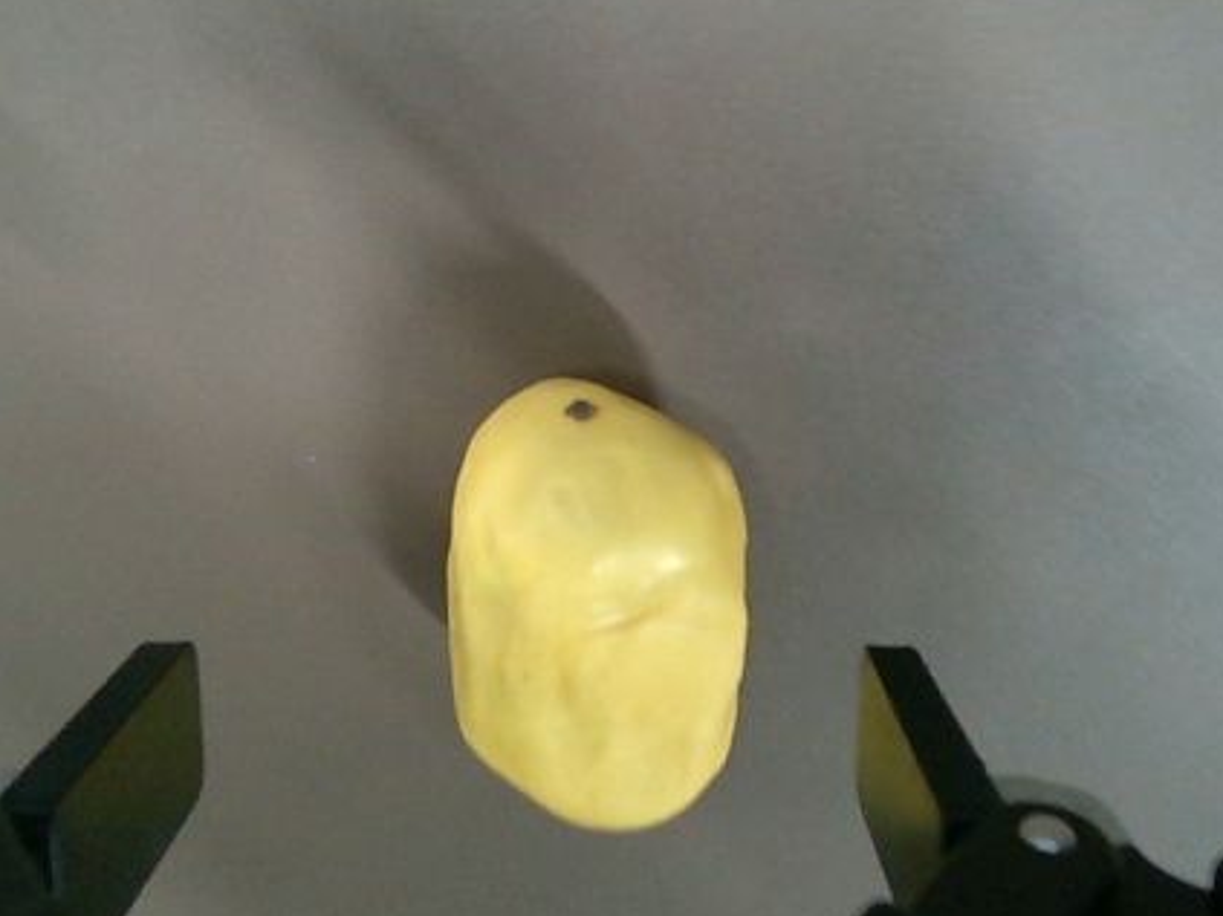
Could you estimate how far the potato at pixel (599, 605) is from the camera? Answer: 160 mm.
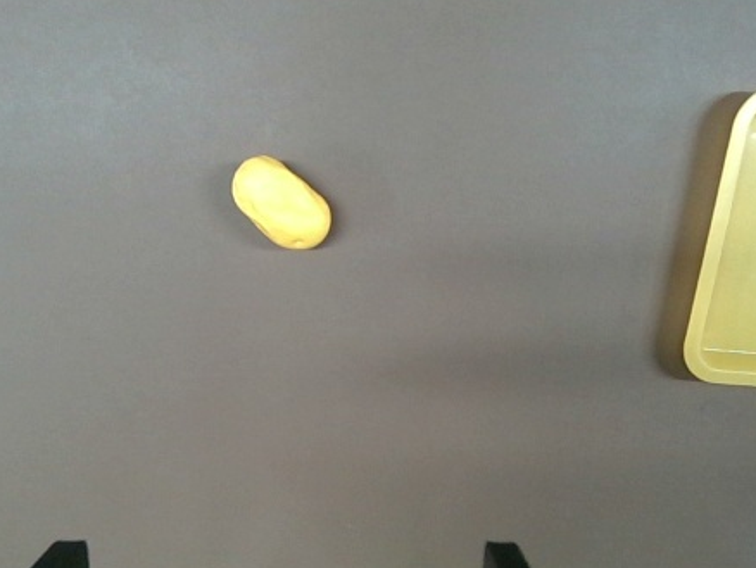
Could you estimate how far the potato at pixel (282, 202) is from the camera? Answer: 540 mm.
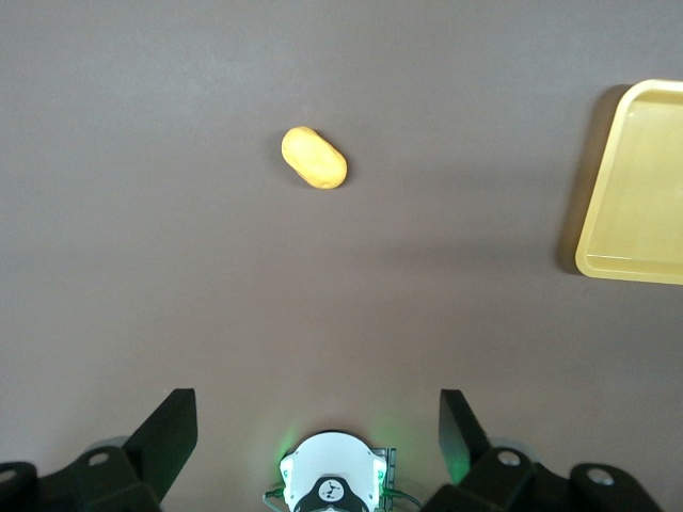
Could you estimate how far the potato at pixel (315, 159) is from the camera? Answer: 500 mm.
